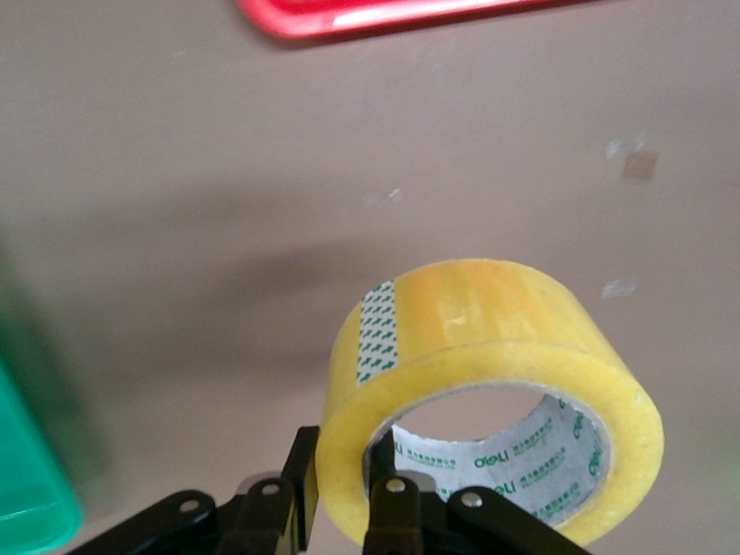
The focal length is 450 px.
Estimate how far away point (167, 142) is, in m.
0.320
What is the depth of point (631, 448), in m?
0.135
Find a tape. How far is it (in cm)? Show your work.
Location: (453, 326)
Opposite edges: (326, 400), (652, 402)
Apparent size = √((652 - 326)² + (402 - 400)²) = 326 px
Real size ≈ 9.3 cm
Depth = focal length · real size / apparent size = 450 · 9.3 / 326 = 12.8 cm
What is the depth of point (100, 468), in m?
0.402
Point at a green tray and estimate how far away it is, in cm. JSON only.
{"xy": [39, 509], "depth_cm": 39.9}
